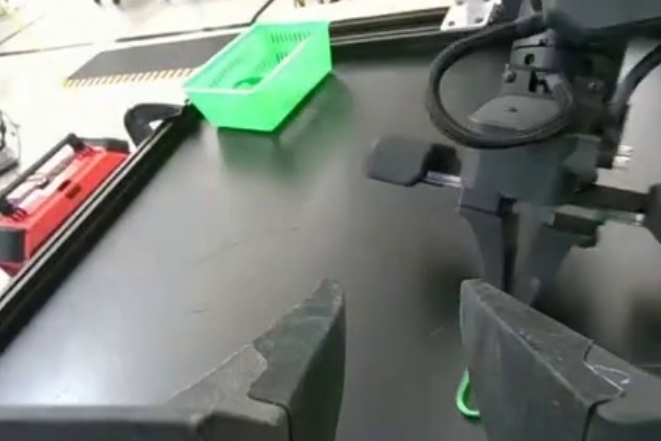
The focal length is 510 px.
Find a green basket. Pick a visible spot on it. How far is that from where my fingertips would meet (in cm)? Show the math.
Where the fingertips would meet: pixel (405, 301), depth ≈ 11.0 cm
Green basket: pixel (252, 107), depth ≈ 50.2 cm
Forward = object depth - fingertip depth = 50.2 - 11.0 = 39.2 cm
Right of the fingertips ≈ -11.6 cm
Down from the fingertips ≈ -12.4 cm
Straight-line distance = sqrt(forward^2 + right^2 + down^2) = sqrt(39.2^2 + (-11.6)^2 + (-12.4)^2) = 42.7 cm
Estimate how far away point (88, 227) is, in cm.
48.8
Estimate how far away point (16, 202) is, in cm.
157.5
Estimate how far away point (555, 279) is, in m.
0.31
